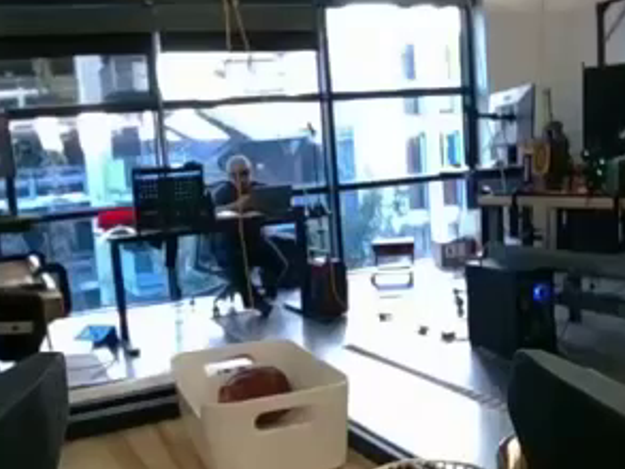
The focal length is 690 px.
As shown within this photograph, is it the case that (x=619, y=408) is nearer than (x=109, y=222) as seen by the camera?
Yes

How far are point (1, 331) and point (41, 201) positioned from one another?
10.288ft

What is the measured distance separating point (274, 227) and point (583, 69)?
6.649 feet

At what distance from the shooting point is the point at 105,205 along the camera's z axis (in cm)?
363.7

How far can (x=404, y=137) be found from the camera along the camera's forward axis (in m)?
4.562

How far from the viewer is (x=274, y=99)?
4186 millimetres

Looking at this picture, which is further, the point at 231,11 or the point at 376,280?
the point at 376,280

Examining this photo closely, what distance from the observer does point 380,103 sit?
14.725 ft

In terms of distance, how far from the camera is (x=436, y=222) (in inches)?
184.82

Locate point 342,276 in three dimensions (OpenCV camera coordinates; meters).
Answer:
(0.174, 0.260, 4.311)

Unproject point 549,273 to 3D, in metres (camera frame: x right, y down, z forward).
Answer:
(1.278, 0.221, 3.909)

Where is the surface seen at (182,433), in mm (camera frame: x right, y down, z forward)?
(-134, 204, 690)

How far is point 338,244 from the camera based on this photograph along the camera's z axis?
4.402 m

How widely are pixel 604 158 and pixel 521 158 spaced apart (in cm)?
42.7

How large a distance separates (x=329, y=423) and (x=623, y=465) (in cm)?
53.5

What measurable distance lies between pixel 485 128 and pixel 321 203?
46.26 inches

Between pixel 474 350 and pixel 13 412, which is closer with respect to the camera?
pixel 13 412

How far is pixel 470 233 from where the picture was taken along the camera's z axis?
15.701 ft

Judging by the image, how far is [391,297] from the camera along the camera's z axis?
4594mm

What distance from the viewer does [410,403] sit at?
3.119 metres

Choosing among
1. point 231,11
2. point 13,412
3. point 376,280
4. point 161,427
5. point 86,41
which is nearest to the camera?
point 13,412

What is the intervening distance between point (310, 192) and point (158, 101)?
108.8 cm

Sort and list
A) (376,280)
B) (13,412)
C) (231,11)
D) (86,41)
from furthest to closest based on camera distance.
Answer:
(376,280)
(231,11)
(86,41)
(13,412)
